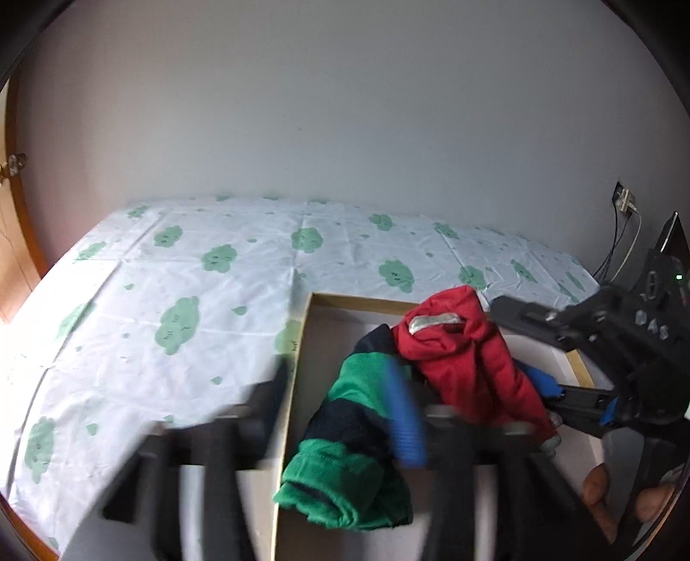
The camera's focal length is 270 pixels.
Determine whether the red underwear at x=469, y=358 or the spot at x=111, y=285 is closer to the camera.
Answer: the red underwear at x=469, y=358
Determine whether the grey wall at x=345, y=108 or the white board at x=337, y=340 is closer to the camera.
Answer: the white board
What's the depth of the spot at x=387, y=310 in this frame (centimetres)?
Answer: 24.1 centimetres
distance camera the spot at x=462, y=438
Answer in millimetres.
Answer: 63 millimetres
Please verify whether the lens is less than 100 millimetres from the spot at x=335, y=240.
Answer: nope
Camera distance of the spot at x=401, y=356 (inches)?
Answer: 6.7 inches
